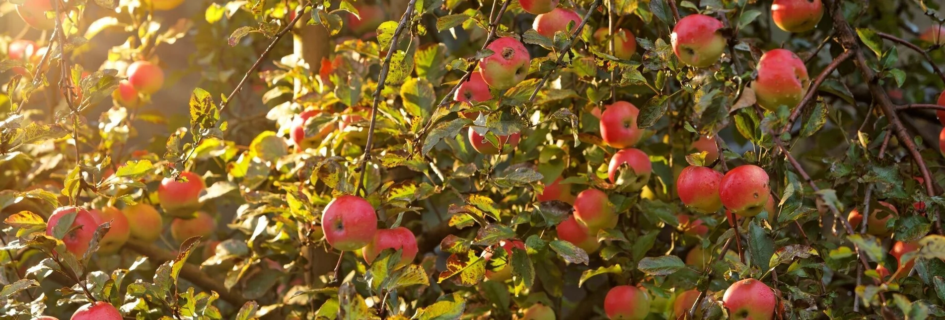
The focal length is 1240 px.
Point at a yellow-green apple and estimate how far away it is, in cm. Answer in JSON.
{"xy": [779, 79], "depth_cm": 144.0}
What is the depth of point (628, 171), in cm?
179.4
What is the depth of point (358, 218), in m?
1.56
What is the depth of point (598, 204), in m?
1.84
